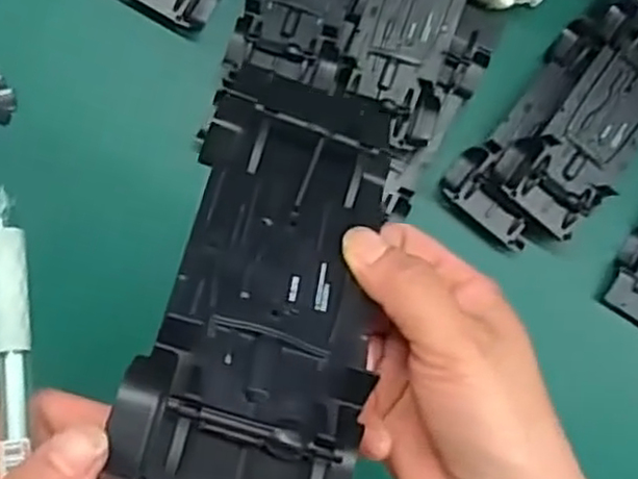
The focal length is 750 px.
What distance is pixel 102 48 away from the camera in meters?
0.552

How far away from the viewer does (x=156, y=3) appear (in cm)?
53.7

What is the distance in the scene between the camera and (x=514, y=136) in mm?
541

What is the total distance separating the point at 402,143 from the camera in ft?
1.719

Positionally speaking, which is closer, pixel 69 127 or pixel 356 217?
pixel 356 217

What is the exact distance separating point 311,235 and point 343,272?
19 mm

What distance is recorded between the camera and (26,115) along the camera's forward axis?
21.54 inches

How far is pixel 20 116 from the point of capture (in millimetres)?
546

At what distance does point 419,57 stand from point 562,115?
0.352 feet

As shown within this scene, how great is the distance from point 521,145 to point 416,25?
0.371 feet

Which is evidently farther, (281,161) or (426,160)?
(426,160)

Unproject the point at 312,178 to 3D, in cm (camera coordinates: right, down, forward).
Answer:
(-0.2, -2.4, 28.7)

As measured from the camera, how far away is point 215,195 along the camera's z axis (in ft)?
0.883

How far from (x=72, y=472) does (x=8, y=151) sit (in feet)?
1.314

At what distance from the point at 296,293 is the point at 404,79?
304mm

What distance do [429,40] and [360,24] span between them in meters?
0.053

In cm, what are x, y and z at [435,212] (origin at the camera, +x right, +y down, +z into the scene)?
(9.1, -2.1, 58.5)

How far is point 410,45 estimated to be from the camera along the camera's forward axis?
0.525 metres

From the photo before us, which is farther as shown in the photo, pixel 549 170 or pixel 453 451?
pixel 549 170

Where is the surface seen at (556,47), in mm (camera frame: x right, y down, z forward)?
(179, -145, 570)

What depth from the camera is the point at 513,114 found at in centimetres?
54.6

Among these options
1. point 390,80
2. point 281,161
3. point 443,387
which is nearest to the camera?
point 443,387

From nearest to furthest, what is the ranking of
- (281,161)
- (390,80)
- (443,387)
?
(443,387) → (281,161) → (390,80)
